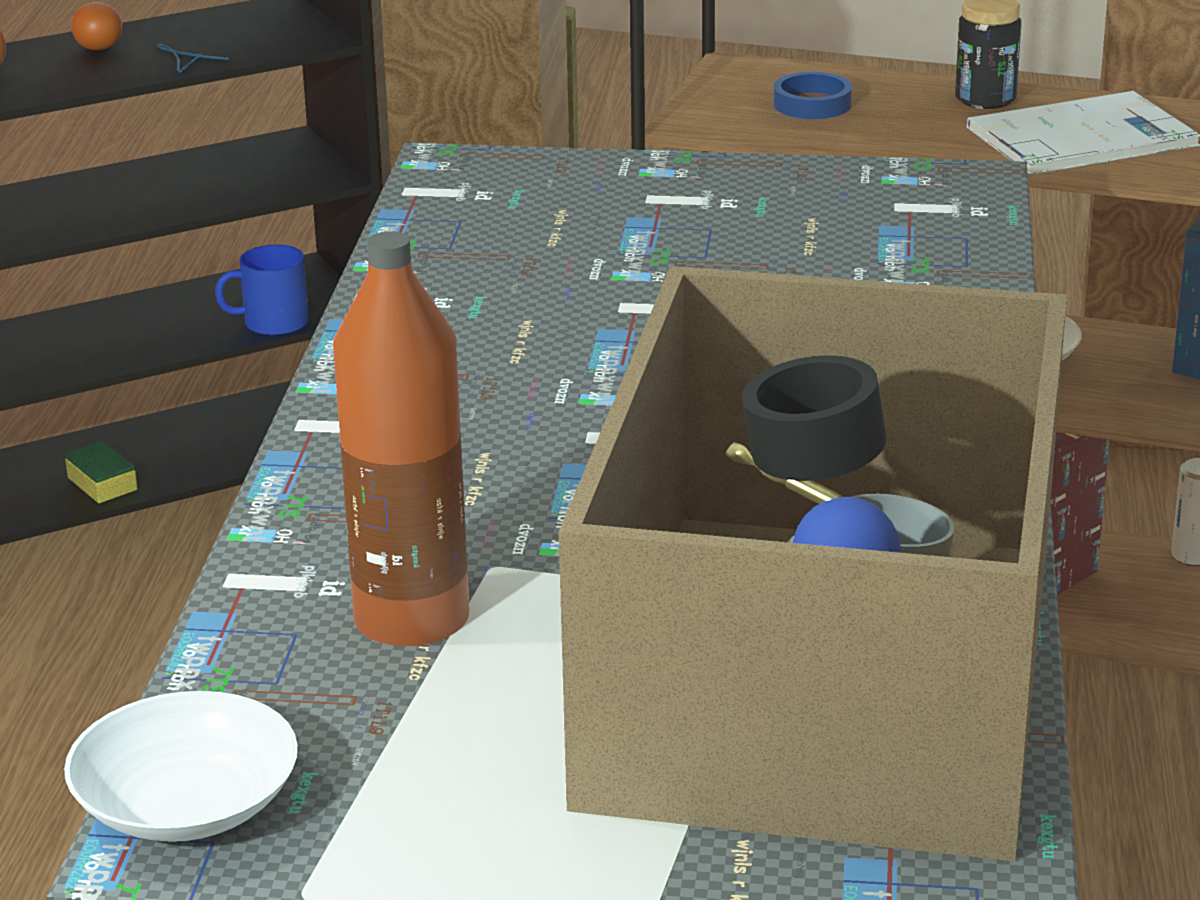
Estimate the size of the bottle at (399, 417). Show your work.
True span ≈ 31.8 cm
Edges: (386, 231), (416, 645)
Apparent span = √((416 − 386)² + (645 − 231)²) = 415 px
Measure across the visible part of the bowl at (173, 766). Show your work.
True span ≈ 15.2 cm
Edges: (65, 766), (292, 766)
Apparent span = 292 − 65 = 227 px
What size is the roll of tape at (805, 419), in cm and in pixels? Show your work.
True span ≈ 9.5 cm
Edges: (747, 429), (881, 407)
Apparent span = √((881 − 747)² + (429 − 407)²) = 136 px
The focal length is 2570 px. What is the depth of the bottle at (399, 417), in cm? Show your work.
Depth = focal length × true span / apparent span = 2570 × 31.8 / 415 = 196.9 cm
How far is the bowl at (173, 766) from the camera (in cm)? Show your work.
Depth = focal length × true span / apparent span = 2570 × 15.2 / 227 = 172.1 cm
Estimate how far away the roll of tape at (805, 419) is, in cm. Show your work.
Depth = focal length × true span / apparent span = 2570 × 9.5 / 136 = 179.5 cm
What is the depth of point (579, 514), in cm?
164.7
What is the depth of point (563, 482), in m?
2.125
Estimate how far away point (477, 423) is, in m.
2.216
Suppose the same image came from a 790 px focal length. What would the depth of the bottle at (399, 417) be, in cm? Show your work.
Depth = focal length × true span / apparent span = 790 × 31.8 / 415 = 60.5 cm
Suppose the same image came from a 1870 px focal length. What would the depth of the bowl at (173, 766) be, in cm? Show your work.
Depth = focal length × true span / apparent span = 1870 × 15.2 / 227 = 125.2 cm
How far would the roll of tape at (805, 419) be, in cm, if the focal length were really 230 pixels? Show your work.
Depth = focal length × true span / apparent span = 230 × 9.5 / 136 = 16.1 cm
